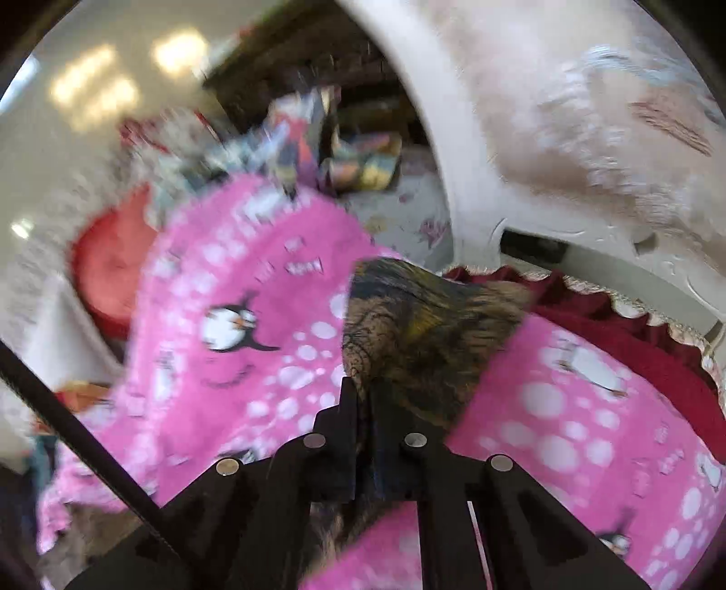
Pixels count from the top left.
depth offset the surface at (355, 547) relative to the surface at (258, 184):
-13.6 cm
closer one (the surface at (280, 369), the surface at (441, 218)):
the surface at (280, 369)
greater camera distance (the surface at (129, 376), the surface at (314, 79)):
the surface at (314, 79)
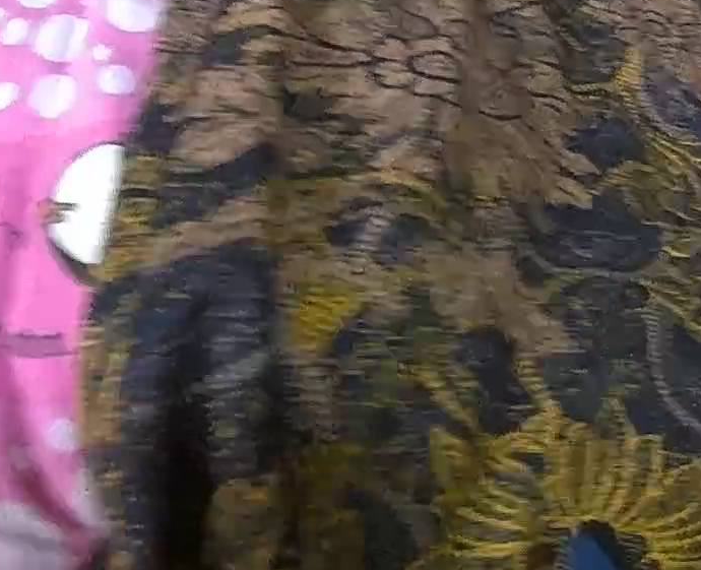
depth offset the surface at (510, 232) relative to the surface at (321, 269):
3.5 cm
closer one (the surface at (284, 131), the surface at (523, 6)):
the surface at (284, 131)
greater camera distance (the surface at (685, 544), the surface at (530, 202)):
the surface at (530, 202)
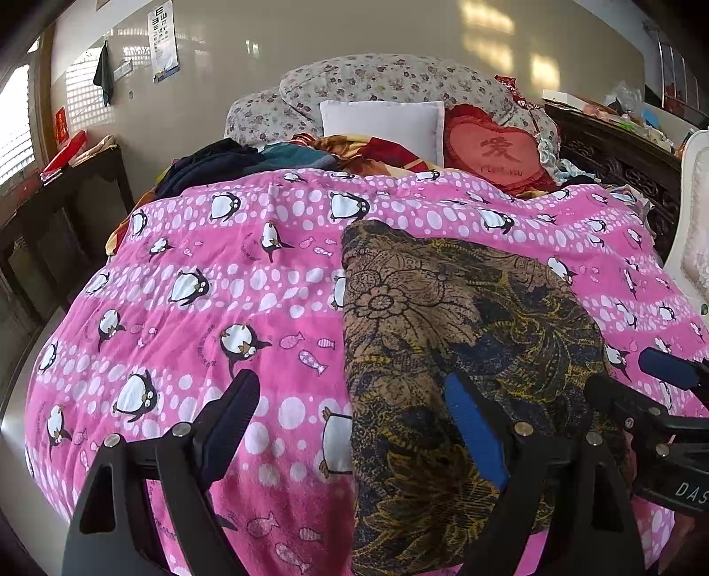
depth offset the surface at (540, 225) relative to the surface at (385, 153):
-35.8 cm
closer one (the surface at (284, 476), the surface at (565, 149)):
the surface at (284, 476)
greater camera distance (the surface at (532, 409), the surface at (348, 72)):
the surface at (348, 72)
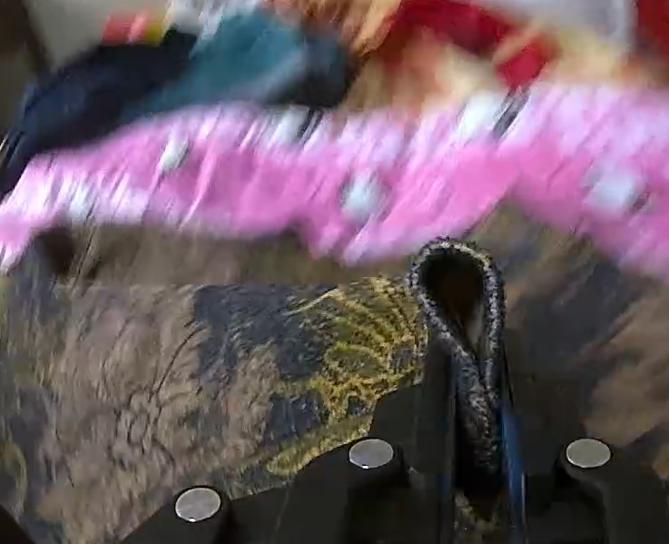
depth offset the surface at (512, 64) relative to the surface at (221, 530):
41.3 cm
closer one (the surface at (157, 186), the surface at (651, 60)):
the surface at (157, 186)
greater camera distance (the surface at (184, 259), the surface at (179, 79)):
the surface at (179, 79)
